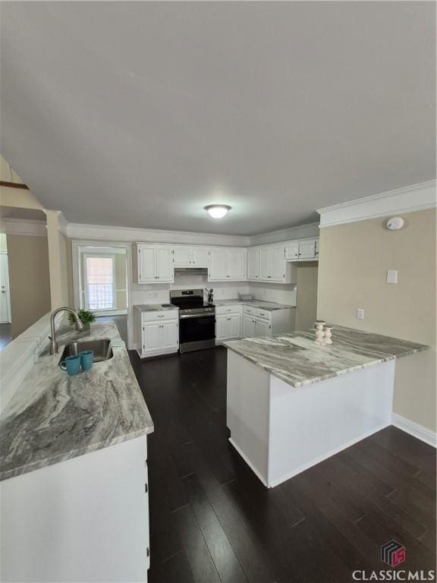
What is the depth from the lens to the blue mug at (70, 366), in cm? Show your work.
Edges: (71, 355), (71, 376)
Actual span parallel to the image plane ≈ 13.6 cm
Span in the image = 376 - 355 = 21 px
Focal length ≈ 240 px
Distance = focal length × actual span / span in the image = 240 × 13.6 / 21 = 155.4 cm
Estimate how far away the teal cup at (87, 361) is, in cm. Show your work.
Edges: (87, 350), (87, 371)
Actual span parallel to the image plane ≈ 14.3 cm
Span in the image = 371 - 350 = 21 px
Distance = focal length × actual span / span in the image = 240 × 14.3 / 21 = 163.4 cm
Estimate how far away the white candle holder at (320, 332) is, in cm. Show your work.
Edges: (320, 320), (319, 343)
Actual span parallel to the image plane ≈ 22.6 cm
Span in the image = √((320 - 319)² + (343 - 320)²) = 23 px
Distance = focal length × actual span / span in the image = 240 × 22.6 / 23 = 235.8 cm
